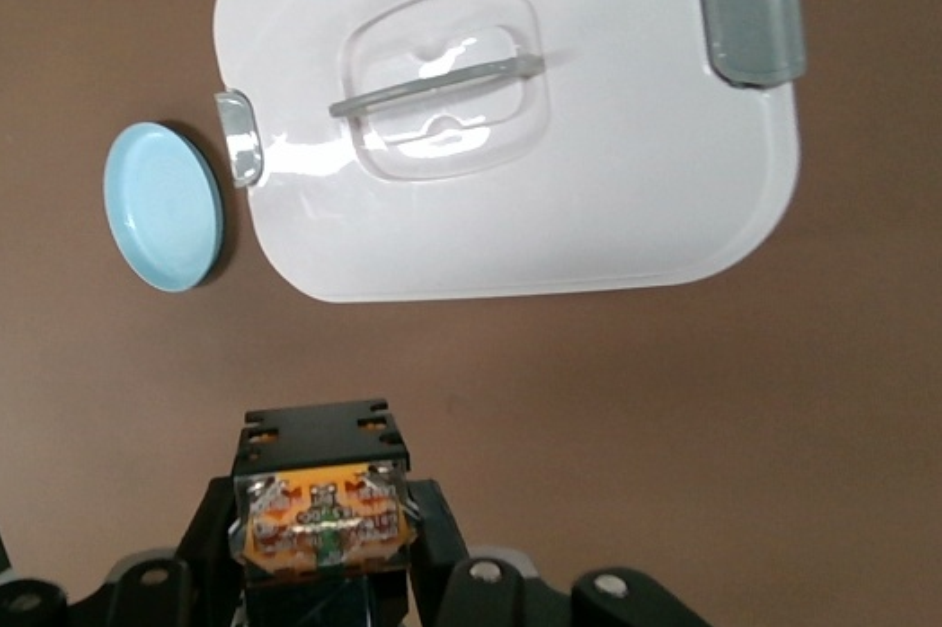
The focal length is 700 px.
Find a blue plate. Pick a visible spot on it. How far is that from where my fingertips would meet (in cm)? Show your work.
Where the fingertips would meet: pixel (326, 512), depth ≈ 16.4 cm
Blue plate: pixel (162, 198), depth ≈ 76.6 cm
Forward = object depth - fingertip depth = 76.6 - 16.4 = 60.2 cm
Right of the fingertips ≈ -22.0 cm
Down from the fingertips ≈ -12.7 cm
Total distance = √(forward² + right² + down²) = √(60.2² + (-22.0)² + (-12.7)²) = 65.3 cm
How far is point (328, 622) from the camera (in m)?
0.13
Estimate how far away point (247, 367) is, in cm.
76.2
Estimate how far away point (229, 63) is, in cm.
46.1
